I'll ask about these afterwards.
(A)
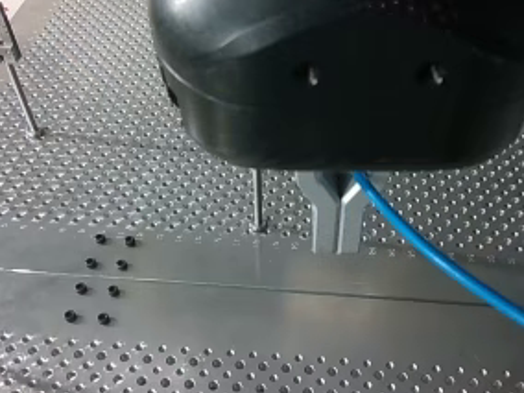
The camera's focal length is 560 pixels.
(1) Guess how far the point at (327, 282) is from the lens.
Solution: ~54.2 centimetres.
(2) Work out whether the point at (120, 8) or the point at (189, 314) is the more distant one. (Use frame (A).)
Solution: The point at (120, 8).
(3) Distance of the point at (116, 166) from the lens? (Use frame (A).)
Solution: ~65.6 centimetres.
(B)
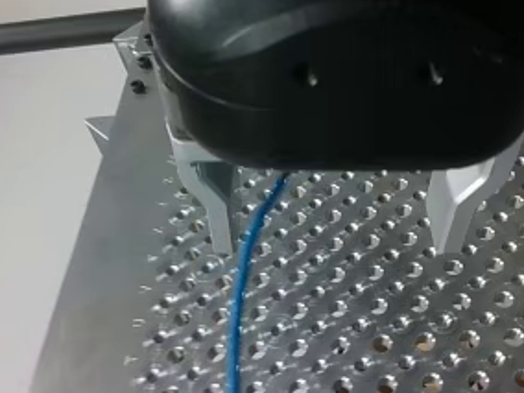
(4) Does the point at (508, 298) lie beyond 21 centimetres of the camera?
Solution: Yes.
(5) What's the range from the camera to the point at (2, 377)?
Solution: ~109.5 centimetres.
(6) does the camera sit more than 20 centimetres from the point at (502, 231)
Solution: Yes.
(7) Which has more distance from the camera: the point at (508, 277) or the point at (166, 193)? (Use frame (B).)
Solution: The point at (166, 193).
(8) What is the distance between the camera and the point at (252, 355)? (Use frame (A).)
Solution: ~49.6 centimetres.
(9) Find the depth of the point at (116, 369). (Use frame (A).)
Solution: ~48.6 centimetres.
